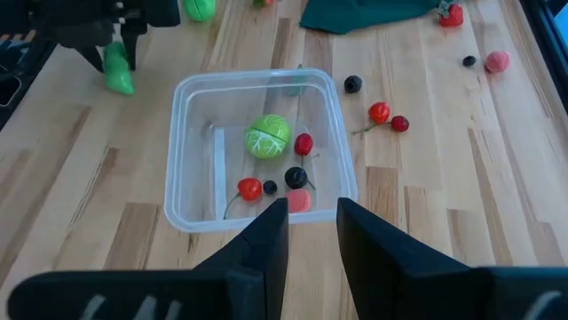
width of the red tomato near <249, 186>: 2.5 cm
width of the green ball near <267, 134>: 5.3 cm
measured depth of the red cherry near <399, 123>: 35.5 cm
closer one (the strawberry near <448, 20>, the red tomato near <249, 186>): the red tomato
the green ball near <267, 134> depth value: 30.7 cm
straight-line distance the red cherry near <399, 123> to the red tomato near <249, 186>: 19.9 cm
